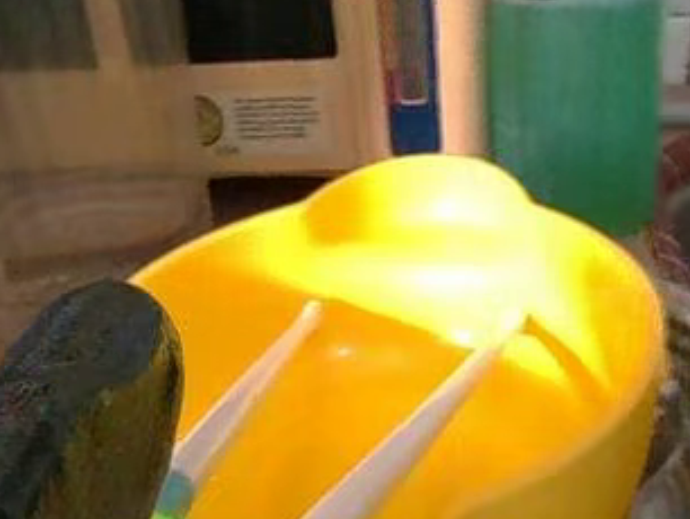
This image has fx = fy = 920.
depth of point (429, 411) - 0.15m
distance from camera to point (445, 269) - 0.22m
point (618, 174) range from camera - 0.32m
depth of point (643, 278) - 0.17m
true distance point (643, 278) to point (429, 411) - 0.05m
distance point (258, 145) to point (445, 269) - 0.14m
